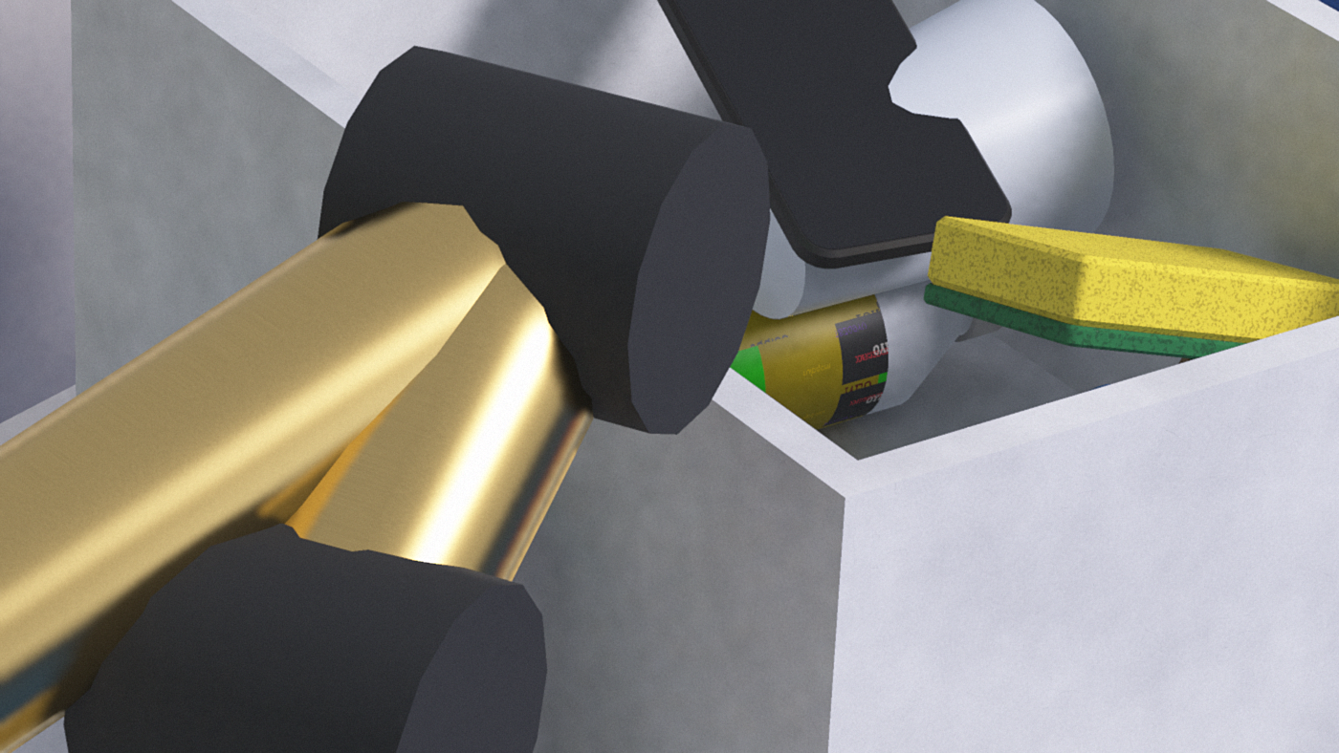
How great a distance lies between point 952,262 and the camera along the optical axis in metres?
1.51

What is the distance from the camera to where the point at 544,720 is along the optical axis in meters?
1.44

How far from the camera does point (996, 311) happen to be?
1494mm

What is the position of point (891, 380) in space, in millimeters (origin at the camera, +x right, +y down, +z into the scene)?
(70, 1, 1641)

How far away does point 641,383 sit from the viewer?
1163 mm

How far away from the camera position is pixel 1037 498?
4.340 feet

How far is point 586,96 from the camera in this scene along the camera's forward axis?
117.9 cm

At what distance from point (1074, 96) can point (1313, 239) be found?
0.09 meters

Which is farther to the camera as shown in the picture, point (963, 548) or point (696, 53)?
point (696, 53)

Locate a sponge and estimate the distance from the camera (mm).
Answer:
(1119,289), 1472 mm

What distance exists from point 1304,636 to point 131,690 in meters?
0.41

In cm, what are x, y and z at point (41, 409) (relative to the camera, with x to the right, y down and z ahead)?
(-19.9, 1.0, 165.5)

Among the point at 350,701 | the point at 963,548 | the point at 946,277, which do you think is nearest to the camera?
the point at 350,701

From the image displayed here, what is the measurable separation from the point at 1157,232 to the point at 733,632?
33.8 centimetres

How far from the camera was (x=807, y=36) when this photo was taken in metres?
1.60

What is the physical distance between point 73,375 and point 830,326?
1.587 ft

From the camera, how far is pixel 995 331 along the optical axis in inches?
66.32

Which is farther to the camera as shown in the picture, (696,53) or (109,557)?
(696,53)
